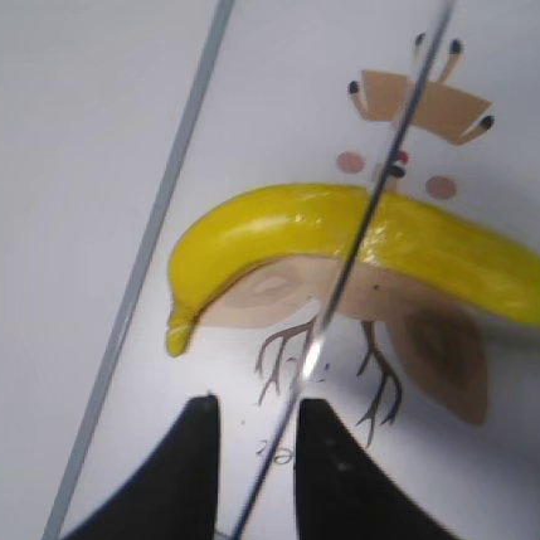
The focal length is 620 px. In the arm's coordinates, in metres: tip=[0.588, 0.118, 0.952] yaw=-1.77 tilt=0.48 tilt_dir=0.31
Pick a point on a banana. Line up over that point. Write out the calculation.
Banana: pixel (263, 225)
Spot straight below the gripper: (345, 373)
Offset right in the picture ~ -0.031 m
Offset up in the picture ~ 0.065 m
Picture right, in the arm's axes = (cos(yaw), sin(yaw)) = (cos(-1.77), sin(-1.77)) = (-0.198, -0.980)
Picture up, in the arm's axes = (-sin(yaw), cos(yaw)) = (0.980, -0.198)
Move = offset right * picture right + offset up * picture up = -0.031 * (-0.198, -0.980) + 0.065 * (0.980, -0.198) = (0.070, 0.018) m
Target = tip + move = (0.588, 0.118) + (0.070, 0.018) = (0.658, 0.136) m
Distance to move = sqrt(0.070**2 + 0.018**2) = 0.072 m
Lined up before moving (within 0.02 m)? 0.072 >= 0.02, so no
